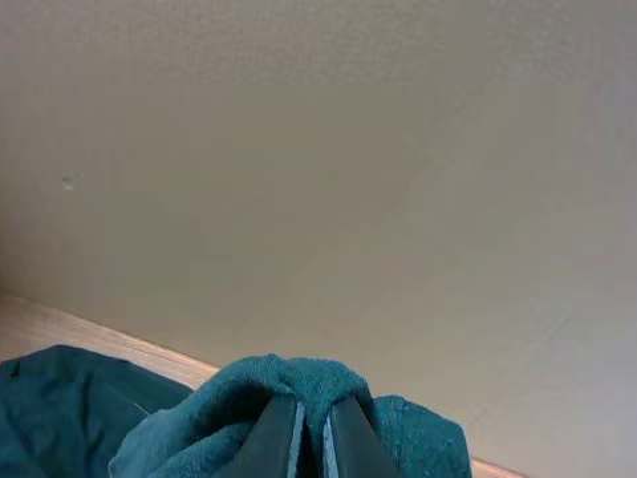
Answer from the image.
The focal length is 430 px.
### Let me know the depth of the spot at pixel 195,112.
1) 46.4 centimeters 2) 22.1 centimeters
1

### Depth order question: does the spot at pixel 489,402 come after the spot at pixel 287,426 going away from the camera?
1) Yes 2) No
1

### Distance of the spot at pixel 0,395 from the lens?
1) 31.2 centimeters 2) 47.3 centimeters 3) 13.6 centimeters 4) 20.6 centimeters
2

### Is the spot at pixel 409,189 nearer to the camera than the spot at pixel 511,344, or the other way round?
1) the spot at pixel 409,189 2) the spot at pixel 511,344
1

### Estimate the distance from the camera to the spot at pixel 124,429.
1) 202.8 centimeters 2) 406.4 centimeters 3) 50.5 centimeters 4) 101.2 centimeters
3

